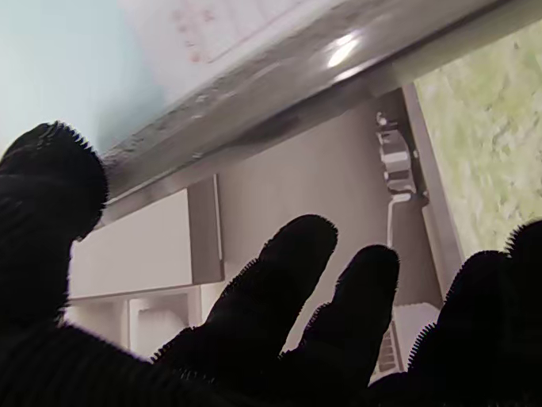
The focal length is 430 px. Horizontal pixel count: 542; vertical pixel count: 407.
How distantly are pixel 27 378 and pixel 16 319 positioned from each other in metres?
0.010

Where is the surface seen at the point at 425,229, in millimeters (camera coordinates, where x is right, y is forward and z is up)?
(225, 636, -37)

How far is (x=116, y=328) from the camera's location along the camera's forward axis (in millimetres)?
644

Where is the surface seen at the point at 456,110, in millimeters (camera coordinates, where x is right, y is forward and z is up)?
(194, 452, 97)

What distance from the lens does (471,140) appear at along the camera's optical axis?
0.430 meters

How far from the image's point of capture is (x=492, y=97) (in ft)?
1.264

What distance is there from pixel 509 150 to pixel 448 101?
0.379 ft

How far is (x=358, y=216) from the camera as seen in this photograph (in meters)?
0.723

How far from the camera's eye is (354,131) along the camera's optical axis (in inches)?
29.74

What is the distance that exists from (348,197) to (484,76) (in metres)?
0.352

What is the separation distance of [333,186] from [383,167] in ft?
0.292

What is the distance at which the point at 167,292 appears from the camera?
2.160ft

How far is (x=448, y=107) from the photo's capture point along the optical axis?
18.55 inches

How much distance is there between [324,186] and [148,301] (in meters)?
0.333

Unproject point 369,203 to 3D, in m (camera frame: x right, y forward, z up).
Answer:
(0.164, 0.725, 0.001)

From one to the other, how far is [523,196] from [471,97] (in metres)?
0.118

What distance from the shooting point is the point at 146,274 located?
2.158 ft

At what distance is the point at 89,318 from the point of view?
25.49 inches
